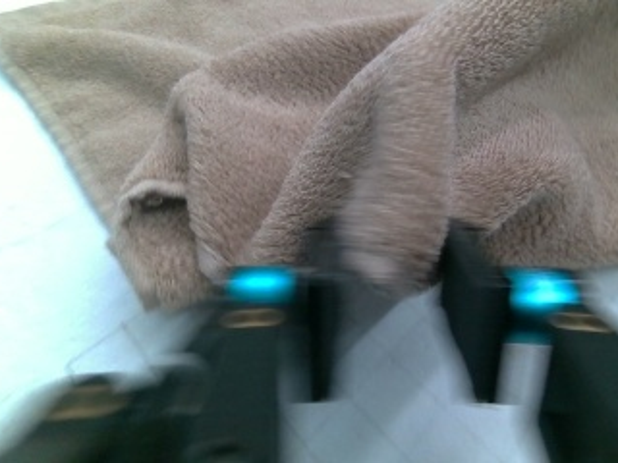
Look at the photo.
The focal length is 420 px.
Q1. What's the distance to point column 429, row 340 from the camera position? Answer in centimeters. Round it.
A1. around 14 cm

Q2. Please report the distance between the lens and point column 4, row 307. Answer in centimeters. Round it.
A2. around 16 cm

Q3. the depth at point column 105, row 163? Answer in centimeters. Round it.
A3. around 19 cm

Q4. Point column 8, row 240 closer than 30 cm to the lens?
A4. yes

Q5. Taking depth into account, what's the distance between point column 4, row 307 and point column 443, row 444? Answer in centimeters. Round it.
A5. around 15 cm

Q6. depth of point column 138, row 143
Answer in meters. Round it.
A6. around 0.20 m

